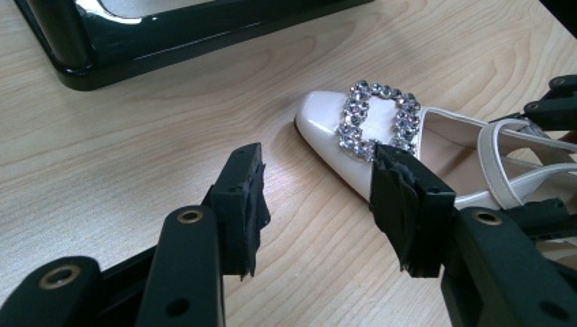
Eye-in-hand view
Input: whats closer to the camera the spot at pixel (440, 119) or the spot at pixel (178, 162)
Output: The spot at pixel (178, 162).
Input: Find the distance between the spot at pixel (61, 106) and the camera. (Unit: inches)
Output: 6.0 inches.
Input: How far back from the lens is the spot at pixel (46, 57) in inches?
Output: 6.3 inches.
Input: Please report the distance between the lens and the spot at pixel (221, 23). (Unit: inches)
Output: 7.6 inches.
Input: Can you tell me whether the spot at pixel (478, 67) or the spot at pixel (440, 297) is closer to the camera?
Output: The spot at pixel (440, 297).
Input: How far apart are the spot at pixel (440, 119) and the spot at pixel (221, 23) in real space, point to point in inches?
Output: 6.1 inches.
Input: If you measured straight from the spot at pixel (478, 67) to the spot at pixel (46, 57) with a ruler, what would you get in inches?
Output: 13.7 inches.
